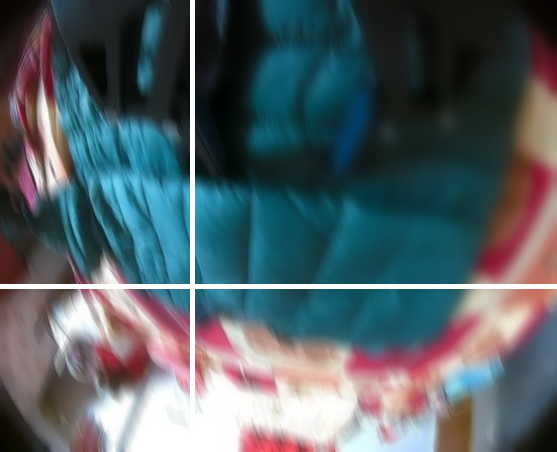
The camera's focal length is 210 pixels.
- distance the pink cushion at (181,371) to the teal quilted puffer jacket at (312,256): 102.6 cm
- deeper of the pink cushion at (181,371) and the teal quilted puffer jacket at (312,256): the pink cushion
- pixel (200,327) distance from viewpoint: 27.8 cm
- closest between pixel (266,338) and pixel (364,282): pixel (364,282)
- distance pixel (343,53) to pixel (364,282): 14.5 cm
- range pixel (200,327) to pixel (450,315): 32.1 cm
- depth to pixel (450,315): 14.6 cm
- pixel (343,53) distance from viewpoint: 7.9 cm
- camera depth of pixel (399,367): 37.6 cm
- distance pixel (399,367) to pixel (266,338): 34.3 cm
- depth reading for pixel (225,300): 18.9 cm
